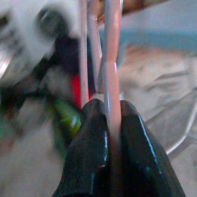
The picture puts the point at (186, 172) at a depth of 84 centimeters.
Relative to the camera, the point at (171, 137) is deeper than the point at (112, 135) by 94 centimeters.
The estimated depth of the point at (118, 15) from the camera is 7 centimeters.
